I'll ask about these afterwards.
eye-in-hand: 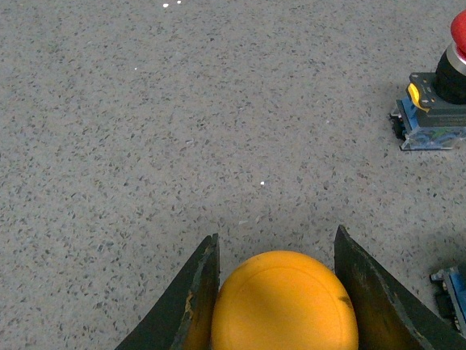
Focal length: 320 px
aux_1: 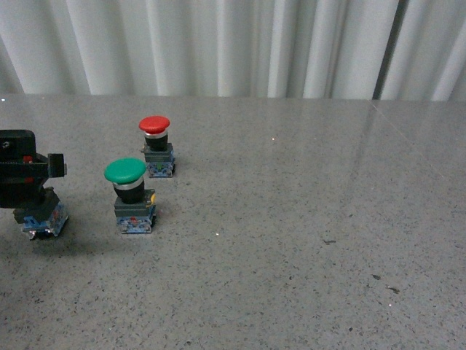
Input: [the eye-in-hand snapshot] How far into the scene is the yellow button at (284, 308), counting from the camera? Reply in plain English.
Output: The yellow button at (284, 308) appears at a camera distance of 78 millimeters.
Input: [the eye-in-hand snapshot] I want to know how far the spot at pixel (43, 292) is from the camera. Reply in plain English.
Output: The camera sees the spot at pixel (43, 292) at a depth of 157 millimeters.
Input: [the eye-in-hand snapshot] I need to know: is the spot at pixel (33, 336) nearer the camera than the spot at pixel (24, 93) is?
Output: Yes.
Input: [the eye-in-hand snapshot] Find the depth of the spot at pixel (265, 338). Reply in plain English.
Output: Looking through the camera, the spot at pixel (265, 338) is about 75 millimeters away.
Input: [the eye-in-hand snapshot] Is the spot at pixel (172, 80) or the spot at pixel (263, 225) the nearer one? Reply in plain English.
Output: In the comparison between the spot at pixel (172, 80) and the spot at pixel (263, 225), the closer to the camera is the spot at pixel (263, 225).
